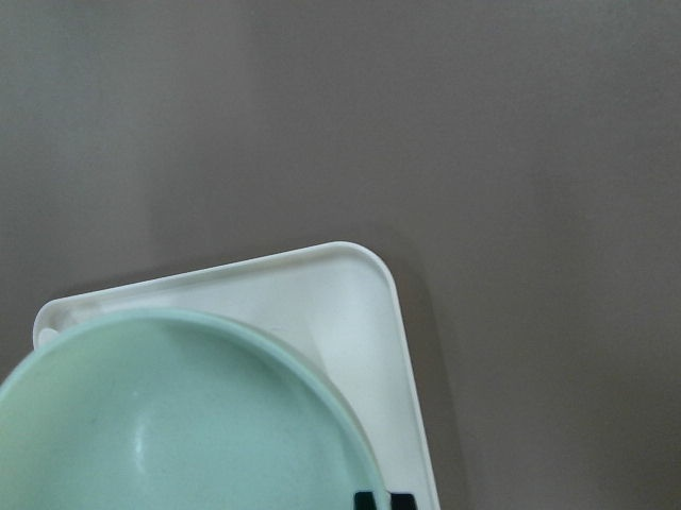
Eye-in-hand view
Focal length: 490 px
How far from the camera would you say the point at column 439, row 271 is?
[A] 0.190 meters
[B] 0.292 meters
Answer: B
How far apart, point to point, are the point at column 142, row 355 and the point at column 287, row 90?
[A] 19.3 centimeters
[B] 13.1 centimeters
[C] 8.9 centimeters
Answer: A
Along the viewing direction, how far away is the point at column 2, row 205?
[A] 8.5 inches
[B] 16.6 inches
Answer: B
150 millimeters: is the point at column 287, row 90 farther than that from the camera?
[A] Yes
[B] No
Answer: A
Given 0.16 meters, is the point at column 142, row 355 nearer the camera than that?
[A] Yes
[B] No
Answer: B
